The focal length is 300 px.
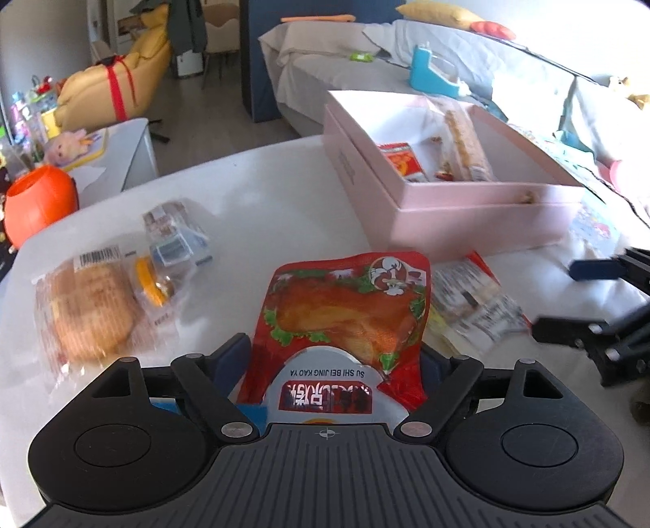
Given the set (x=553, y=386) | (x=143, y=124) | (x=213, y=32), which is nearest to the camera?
(x=553, y=386)

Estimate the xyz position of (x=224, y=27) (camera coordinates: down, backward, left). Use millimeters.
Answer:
(-2134, -1944, 912)

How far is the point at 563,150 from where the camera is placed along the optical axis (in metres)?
0.600

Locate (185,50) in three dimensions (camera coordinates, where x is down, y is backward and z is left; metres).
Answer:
(-1.173, -1.191, 0.766)

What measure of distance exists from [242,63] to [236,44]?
826mm

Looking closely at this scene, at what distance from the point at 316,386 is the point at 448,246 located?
13.4 cm

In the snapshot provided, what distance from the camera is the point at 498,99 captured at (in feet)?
2.494

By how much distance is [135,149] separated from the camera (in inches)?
23.91

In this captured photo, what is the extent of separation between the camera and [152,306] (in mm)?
156

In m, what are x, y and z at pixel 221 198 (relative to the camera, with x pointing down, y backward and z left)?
(-0.062, -0.250, 0.092)

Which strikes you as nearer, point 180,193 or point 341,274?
point 341,274

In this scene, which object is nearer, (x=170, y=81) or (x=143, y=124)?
(x=143, y=124)

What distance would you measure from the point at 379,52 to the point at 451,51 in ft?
1.511

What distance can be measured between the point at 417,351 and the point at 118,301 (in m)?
0.159

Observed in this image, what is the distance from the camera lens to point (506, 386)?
0.077 meters

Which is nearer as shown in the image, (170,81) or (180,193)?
(180,193)

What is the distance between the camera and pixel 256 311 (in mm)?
174

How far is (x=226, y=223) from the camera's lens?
0.227 meters

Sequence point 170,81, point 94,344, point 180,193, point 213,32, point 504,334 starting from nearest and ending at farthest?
point 94,344
point 504,334
point 180,193
point 213,32
point 170,81

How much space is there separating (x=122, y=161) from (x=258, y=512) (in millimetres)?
764

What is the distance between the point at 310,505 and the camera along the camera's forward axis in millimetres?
39

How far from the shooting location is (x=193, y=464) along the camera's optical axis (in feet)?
0.151

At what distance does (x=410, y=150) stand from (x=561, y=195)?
15.6cm
